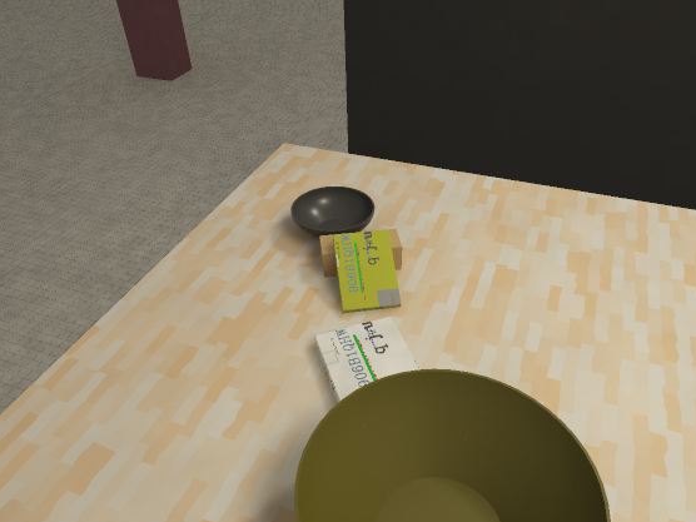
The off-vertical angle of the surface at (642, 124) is 0°.
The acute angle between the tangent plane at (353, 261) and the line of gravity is 63°.
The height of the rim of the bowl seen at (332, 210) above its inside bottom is 2.7 cm.
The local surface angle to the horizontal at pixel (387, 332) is 0°.
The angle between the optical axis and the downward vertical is 53°.
